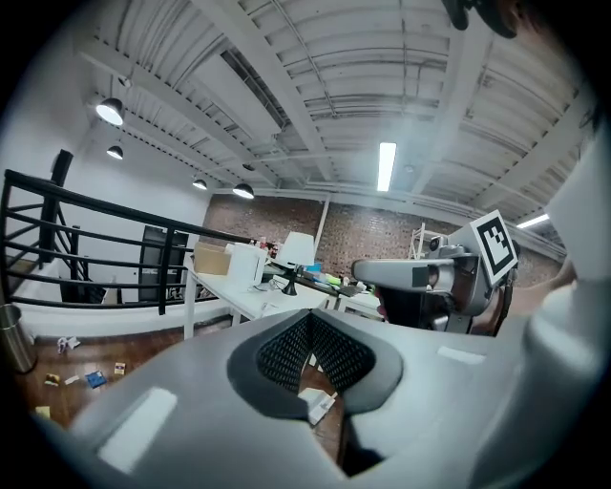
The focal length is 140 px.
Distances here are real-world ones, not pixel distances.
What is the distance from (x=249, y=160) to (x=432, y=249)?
12.082 ft

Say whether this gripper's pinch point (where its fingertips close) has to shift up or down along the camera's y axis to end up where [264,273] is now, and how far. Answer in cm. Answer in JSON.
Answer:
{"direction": "down", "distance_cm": 15.1}

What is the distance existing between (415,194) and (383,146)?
166.1 centimetres

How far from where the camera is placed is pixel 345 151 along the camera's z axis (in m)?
2.462

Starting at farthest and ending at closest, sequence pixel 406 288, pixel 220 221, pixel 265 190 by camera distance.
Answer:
pixel 220 221 → pixel 265 190 → pixel 406 288

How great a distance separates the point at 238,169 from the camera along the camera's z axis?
14.257ft

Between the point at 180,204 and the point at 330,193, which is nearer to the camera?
the point at 330,193

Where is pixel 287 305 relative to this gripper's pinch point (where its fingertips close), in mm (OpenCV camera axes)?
(-94, 264, 552)

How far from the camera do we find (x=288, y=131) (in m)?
2.216

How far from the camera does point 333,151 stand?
8.371 feet

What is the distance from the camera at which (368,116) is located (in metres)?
1.559

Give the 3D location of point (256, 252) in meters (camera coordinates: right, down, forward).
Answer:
(-0.232, 0.059, 0.655)

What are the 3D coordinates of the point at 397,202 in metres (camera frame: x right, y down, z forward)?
(2.163, -0.873, 2.997)

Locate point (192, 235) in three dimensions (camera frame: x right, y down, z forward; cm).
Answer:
(-514.3, -20.8, 555.8)

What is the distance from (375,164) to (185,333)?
11.842ft

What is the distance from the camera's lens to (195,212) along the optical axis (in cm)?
535.7

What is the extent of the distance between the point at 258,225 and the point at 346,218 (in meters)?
2.727

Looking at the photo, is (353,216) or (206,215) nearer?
(353,216)

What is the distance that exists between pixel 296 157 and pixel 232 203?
13.093ft

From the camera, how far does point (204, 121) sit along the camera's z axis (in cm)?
193.1

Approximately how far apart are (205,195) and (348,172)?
6.097m

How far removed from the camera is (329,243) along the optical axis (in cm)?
348.9

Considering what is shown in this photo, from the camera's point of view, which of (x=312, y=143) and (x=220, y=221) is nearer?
(x=312, y=143)

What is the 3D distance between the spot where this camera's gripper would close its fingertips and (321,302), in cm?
76.5

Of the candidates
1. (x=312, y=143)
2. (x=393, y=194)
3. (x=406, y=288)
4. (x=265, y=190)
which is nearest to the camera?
(x=406, y=288)

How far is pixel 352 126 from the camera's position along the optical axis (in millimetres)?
1821

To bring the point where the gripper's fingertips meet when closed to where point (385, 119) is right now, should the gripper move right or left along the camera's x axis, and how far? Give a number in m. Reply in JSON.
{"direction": "right", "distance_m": 1.096}
